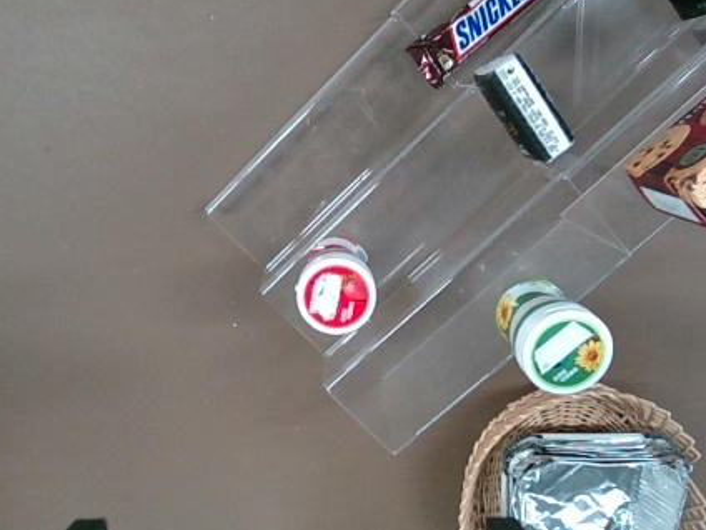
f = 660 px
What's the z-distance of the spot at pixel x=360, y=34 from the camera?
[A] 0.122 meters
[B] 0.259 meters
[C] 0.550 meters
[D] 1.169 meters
[C]
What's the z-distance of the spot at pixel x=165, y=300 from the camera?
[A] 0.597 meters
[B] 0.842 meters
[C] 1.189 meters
[A]
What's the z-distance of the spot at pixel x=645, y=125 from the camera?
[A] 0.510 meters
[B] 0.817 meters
[A]
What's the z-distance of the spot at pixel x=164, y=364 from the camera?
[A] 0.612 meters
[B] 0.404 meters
[A]
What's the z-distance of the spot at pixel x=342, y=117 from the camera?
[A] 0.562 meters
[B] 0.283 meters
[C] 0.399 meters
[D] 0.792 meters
[A]
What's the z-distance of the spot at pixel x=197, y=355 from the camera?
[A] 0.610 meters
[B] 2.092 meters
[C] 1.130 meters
[A]
